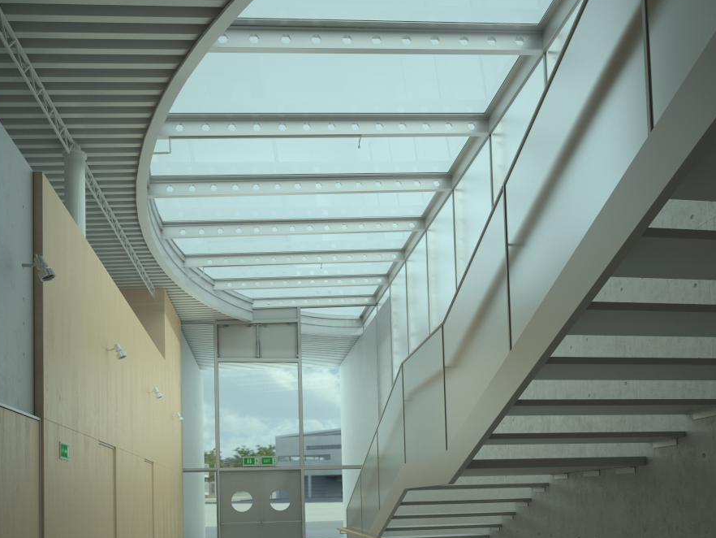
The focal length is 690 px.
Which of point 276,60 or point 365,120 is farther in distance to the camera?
point 365,120

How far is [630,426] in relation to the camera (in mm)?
5394

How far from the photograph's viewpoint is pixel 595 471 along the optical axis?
5851 mm

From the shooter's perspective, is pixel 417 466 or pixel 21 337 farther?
pixel 417 466

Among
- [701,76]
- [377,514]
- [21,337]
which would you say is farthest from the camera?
[377,514]

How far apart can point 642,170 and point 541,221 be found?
0.97 metres

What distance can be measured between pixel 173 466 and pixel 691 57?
13.2 metres

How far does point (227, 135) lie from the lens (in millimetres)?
9051

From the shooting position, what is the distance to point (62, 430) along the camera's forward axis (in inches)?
241

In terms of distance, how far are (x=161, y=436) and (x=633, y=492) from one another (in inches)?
369

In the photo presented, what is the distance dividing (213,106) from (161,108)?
121 centimetres

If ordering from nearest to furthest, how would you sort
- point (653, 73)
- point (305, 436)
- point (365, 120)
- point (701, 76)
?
point (701, 76), point (653, 73), point (365, 120), point (305, 436)

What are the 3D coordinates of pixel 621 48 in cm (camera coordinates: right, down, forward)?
(104, -83, 302)

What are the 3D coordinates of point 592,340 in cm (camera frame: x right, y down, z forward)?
(210, 62, 620)

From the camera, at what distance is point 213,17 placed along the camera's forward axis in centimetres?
658

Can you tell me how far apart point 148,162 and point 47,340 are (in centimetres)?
337

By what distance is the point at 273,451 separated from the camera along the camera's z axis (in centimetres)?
1612

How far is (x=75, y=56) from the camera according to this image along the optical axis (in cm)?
699

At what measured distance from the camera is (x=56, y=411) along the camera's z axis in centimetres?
600

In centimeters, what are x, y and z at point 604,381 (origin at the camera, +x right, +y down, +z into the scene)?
(214, 94, 590)

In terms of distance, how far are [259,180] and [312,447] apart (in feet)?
25.2

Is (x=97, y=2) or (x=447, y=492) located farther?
(x=447, y=492)

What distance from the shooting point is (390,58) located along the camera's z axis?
27.2 feet
